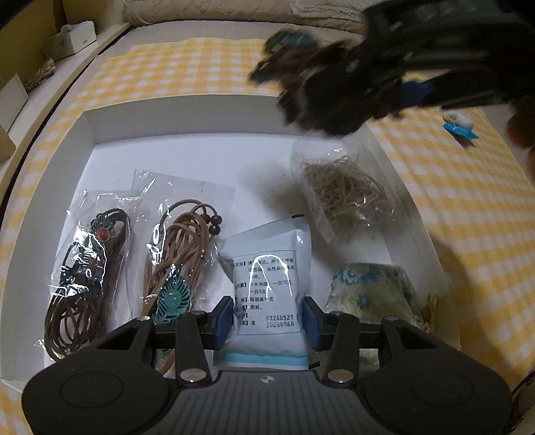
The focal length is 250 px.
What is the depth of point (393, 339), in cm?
7.5
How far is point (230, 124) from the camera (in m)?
0.240
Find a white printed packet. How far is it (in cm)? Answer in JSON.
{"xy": [266, 260], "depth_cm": 14.4}
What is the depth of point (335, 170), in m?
0.202
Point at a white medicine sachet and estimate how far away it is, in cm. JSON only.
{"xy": [266, 284], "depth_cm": 13.8}
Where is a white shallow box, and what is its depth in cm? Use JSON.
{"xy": [234, 141], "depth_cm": 24.3}
